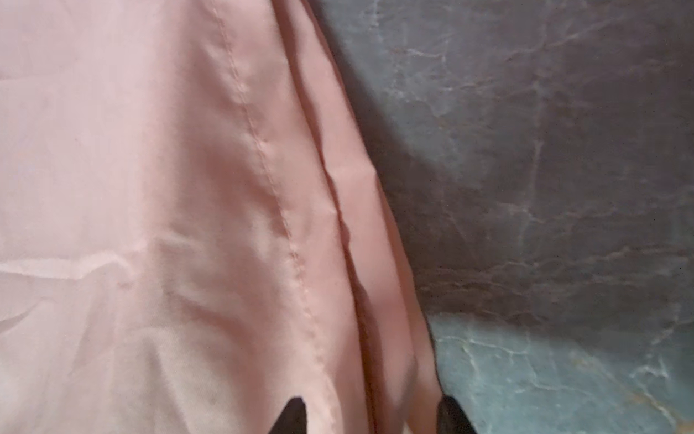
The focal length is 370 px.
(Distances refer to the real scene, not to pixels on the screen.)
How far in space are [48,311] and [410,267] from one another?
6.09 inches

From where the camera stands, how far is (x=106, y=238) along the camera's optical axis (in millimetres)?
150

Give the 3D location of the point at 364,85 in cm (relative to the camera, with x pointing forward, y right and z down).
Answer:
(13.0, 0.6, -4.3)

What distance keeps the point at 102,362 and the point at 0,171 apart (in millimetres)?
93

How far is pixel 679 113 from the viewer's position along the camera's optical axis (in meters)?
0.107

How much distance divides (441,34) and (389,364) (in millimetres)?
107

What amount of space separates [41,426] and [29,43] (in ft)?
0.491

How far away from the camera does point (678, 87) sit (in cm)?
10.7

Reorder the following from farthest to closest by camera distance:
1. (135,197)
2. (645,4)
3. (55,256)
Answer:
(55,256)
(135,197)
(645,4)

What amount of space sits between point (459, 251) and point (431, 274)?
0.040 ft

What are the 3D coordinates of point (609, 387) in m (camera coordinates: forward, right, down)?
(0.117, 0.085, 0.051)

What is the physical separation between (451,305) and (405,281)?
0.058ft

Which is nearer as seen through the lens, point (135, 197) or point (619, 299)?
point (619, 299)

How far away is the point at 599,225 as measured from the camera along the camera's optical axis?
0.376 feet

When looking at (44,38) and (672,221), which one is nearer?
(672,221)

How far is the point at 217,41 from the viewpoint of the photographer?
13.4cm

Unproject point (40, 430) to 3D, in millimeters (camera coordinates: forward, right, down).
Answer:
(166, -130, 85)

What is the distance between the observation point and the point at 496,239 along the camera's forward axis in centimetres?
12.3

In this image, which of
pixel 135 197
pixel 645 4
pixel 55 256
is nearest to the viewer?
pixel 645 4

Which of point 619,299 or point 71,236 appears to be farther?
point 71,236

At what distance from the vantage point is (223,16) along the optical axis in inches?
5.26

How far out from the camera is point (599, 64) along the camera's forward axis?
0.112 m

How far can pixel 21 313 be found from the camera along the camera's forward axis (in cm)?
17.2
